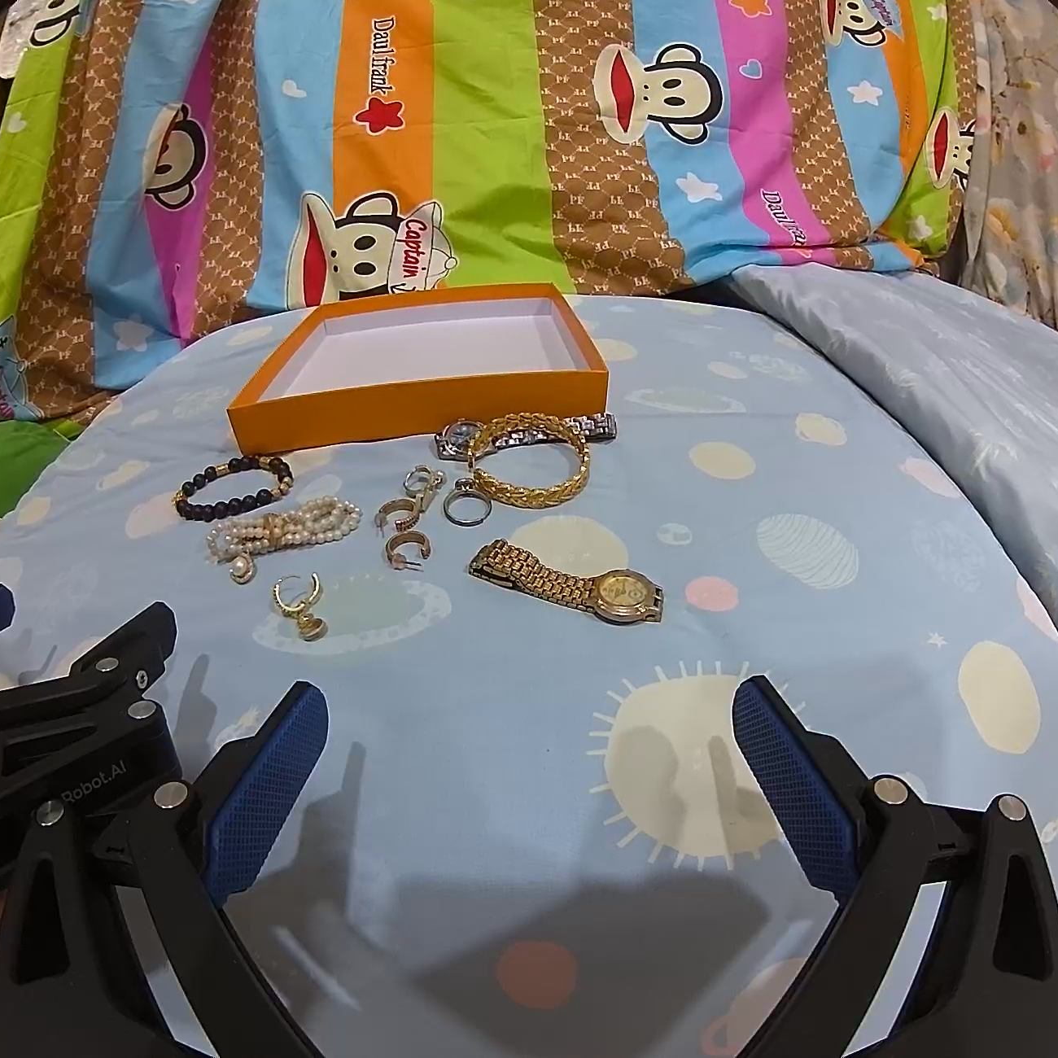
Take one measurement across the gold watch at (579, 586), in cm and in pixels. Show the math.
Real size ≈ 7.1 cm
Edges: (471, 560), (662, 606)
Size in pixels = √((662 − 471)² + (606 − 560)²) = 196 px
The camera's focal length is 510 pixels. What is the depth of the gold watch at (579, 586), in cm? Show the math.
Distance from the camera = focal length × real size ÷ size in pixels = 510 × 7.1 ÷ 196 = 18.5 cm
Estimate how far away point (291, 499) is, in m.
0.22
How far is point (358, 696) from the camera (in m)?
0.15
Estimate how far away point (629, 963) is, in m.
0.09
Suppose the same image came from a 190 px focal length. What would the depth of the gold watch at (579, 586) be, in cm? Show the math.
Distance from the camera = focal length × real size ÷ size in pixels = 190 × 7.1 ÷ 196 = 6.9 cm
